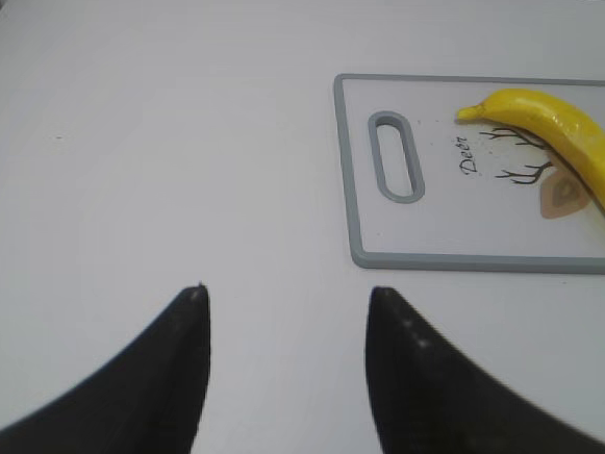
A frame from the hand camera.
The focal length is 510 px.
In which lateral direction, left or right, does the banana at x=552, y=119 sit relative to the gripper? right
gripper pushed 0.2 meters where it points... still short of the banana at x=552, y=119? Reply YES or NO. YES
